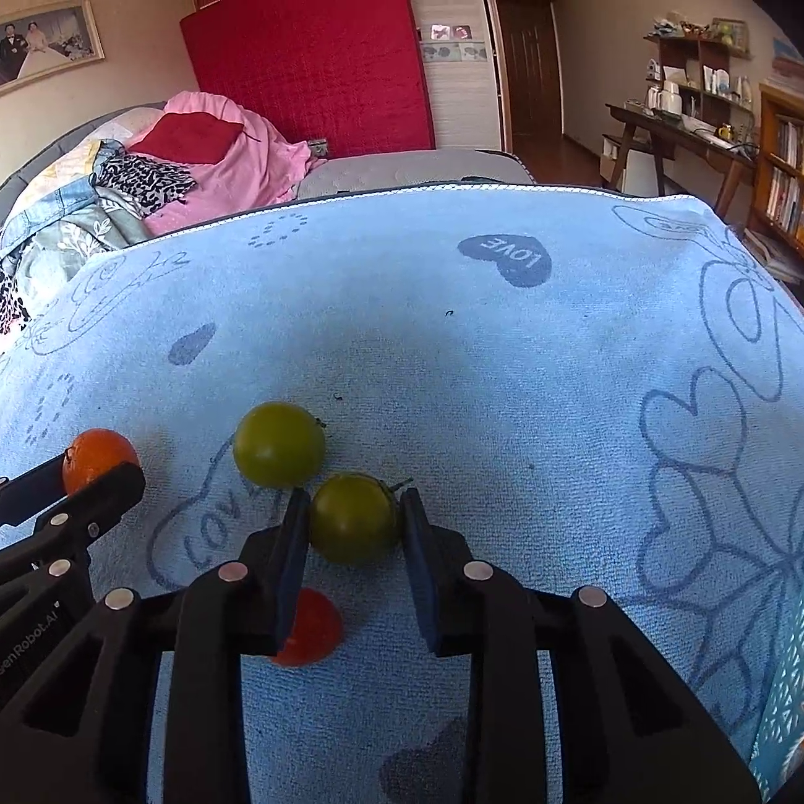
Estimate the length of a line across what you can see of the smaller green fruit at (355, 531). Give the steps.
Real span: about 2.9 cm
Opposite edges: (355, 471), (355, 565)
Apparent span = 565 - 471 = 94 px
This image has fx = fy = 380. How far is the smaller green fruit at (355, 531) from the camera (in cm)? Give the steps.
Distance from the camera = focal length * real span / apparent span = 380 * 2.9 / 94 = 11.7 cm
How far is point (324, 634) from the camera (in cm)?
9.8
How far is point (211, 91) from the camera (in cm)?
218.1
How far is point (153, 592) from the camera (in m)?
0.128
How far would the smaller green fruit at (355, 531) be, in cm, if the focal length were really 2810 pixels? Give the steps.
Distance from the camera = focal length * real span / apparent span = 2810 * 2.9 / 94 = 86.7 cm
